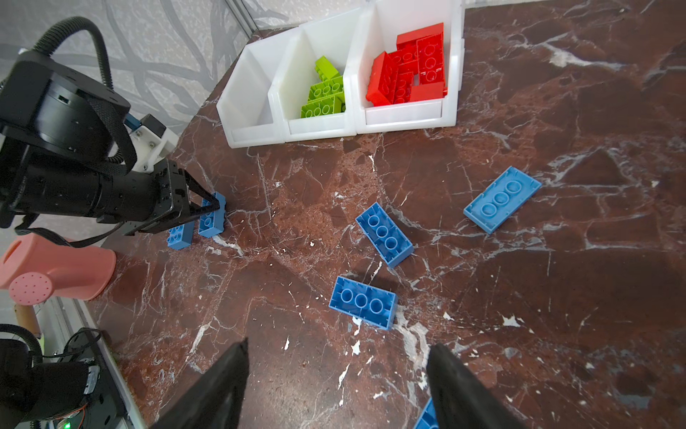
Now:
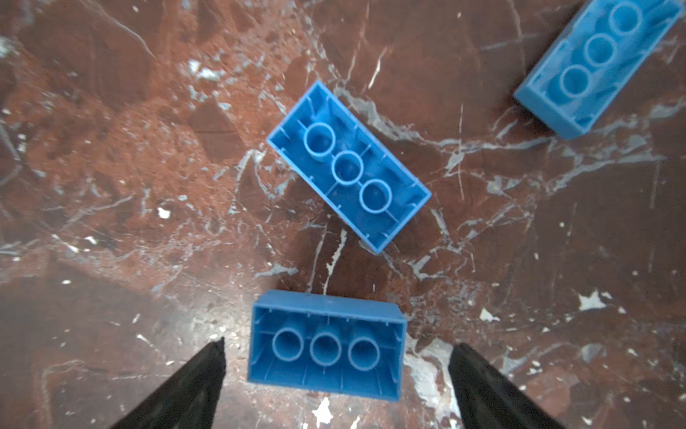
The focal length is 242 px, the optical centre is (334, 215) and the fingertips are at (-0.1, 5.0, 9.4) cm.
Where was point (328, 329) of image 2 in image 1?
[363, 292]
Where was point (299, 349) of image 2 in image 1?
[350, 298]
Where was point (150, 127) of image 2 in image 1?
[315, 213]
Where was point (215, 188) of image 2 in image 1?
[333, 237]
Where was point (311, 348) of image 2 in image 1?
[355, 299]
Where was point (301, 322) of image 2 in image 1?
[353, 289]
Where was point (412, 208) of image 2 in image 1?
[404, 249]
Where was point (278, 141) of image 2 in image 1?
[359, 220]
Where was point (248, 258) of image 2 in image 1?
[339, 266]
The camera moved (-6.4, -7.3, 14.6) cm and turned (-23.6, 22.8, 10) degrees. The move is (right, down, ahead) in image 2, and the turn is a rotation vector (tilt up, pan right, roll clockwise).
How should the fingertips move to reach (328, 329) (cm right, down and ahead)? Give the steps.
Match in image 1: (363, 292)
Lens distortion: small
With the camera's turn undone = (363, 292) rotated by (23.6, -22.8, -10) degrees = (269, 192)
Shift in y = 192 - 329 = -137 px
Pixels from centre = 192 - 215 = -23 px
Depth = (focal length · move down - pixels from centre · move ahead) / shift = (242 · (-7.3) - (-23) · 14.6) / (-137) = (-1766.6 - (-335.8)) / (-137) = -1430.8 / (-137) = 10.4 cm
Right of the camera ≈ -0.2 cm
Down from the camera ≈ 4.6 cm
Offset = (right, down, depth) - fingertips = (-0.2, 4.6, 10.4) - (-0.1, 5.0, 9.4) = (-0.1, -0.4, 1.0) cm
Between the fingers? maybe
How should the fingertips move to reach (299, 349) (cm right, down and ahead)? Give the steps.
Match in image 1: (350, 298)
Lens distortion: small
With the camera's turn undone = (350, 298) rotated by (23.6, -22.8, -10) degrees = (257, 200)
Shift in y = 200 - 349 = -149 px
Pixels from centre = 200 - 215 = -15 px
Depth = (focal length · move down - pixels from centre · move ahead) / shift = (242 · (-7.3) - (-15) · 14.6) / (-149) = (-1766.6 - (-219)) / (-149) = -1547.6 / (-149) = 10.4 cm
Right of the camera ≈ -1.5 cm
Down from the camera ≈ 5.4 cm
Offset = (right, down, depth) - fingertips = (-1.5, 5.4, 10.4) - (-0.1, 5.0, 9.4) = (-1.4, 0.4, 1.0) cm
Between the fingers? maybe
